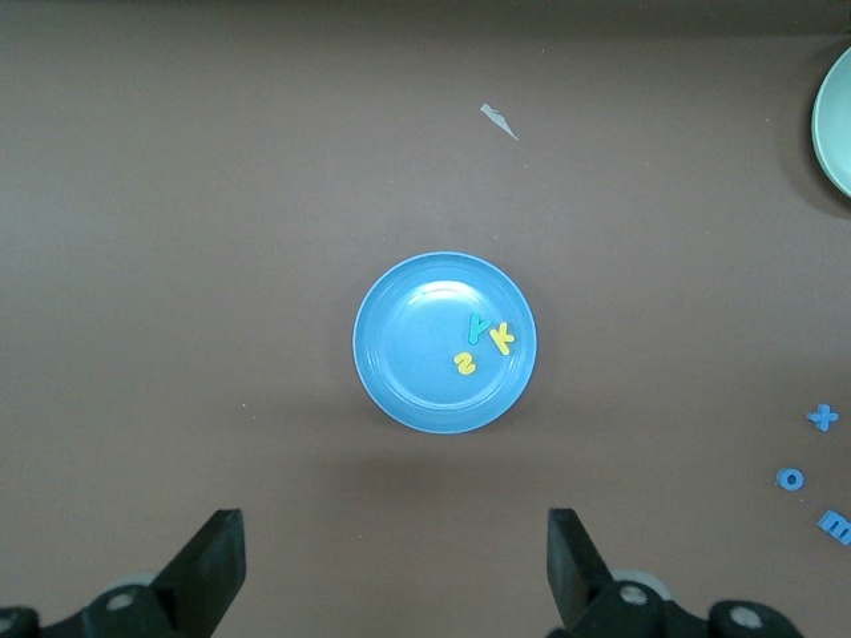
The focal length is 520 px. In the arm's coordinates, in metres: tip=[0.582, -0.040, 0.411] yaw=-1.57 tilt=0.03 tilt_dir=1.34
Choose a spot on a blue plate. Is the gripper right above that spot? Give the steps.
Blue plate: at (444, 342)
Spot straight below the gripper: (432, 350)
Error right in the image ≈ 0.013 m
Error up in the image ≈ 0.009 m
Image right, in the arm's axes = (cos(yaw), sin(yaw)) = (cos(-1.57), sin(-1.57)) = (0.001, -1.000)
Image up, in the arm's axes = (-sin(yaw), cos(yaw)) = (1.000, 0.001)
Move = error right · image right + error up · image up = 0.013 · (0.001, -1.000) + 0.009 · (1.000, 0.001) = (0.009, -0.013) m
Target = tip + move = (0.582, -0.040) + (0.009, -0.013) = (0.591, -0.053) m
Distance to move = √(0.009² + (-0.013)²) = 0.016 m
Lined up (within 0.02 m)? 0.016 < 0.02, so yes
